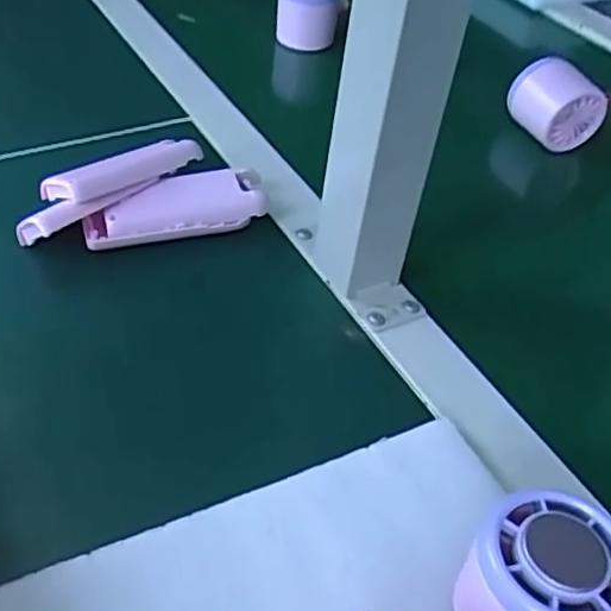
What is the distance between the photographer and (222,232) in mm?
475

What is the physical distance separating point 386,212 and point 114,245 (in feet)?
0.562

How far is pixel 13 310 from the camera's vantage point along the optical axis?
76.7 cm

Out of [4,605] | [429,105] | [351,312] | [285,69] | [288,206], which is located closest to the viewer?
[4,605]

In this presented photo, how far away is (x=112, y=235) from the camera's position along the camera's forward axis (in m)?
0.454

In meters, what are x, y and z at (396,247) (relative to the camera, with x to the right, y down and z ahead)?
(0.052, -0.034, 0.435)

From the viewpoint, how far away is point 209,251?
49.8 cm

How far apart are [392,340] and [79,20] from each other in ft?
2.310

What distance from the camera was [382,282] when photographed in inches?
17.57

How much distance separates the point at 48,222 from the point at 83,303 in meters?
0.304

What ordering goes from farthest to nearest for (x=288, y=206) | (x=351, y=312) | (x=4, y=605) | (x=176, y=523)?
(x=288, y=206) → (x=351, y=312) → (x=176, y=523) → (x=4, y=605)

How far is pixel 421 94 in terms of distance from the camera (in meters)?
0.356

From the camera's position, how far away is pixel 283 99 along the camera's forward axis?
76.7 cm

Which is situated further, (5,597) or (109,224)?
(109,224)

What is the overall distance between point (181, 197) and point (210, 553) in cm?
23.7

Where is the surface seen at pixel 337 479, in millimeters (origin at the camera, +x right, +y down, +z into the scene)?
(14, 80, 344)

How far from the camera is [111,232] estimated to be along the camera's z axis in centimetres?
45.6

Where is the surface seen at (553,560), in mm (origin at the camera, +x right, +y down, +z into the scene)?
(88, 91, 273)

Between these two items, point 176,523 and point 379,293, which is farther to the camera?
point 379,293

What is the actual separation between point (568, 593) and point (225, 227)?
11.63 inches

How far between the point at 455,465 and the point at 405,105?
172mm

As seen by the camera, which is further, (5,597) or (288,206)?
(288,206)

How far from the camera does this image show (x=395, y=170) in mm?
391
